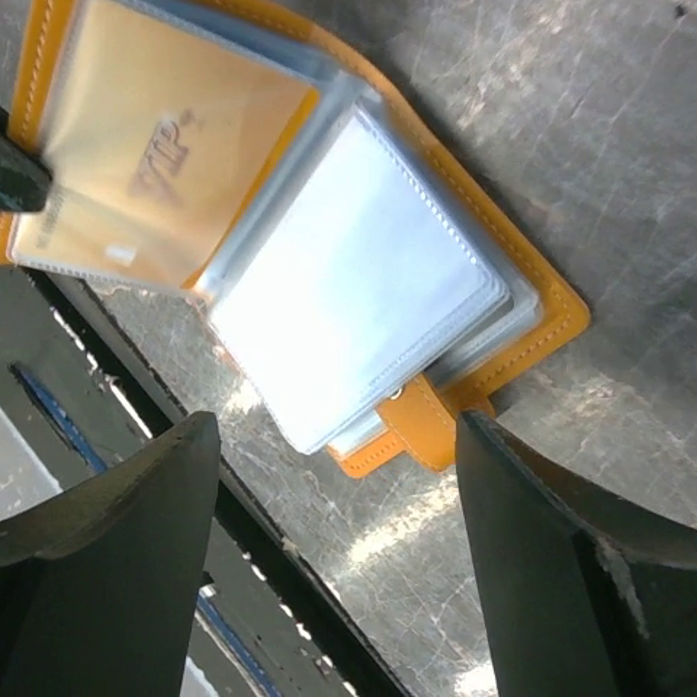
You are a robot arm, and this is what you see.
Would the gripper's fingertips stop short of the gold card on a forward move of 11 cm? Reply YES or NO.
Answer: NO
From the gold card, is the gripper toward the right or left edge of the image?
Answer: right
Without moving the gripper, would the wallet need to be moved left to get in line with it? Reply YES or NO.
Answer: NO
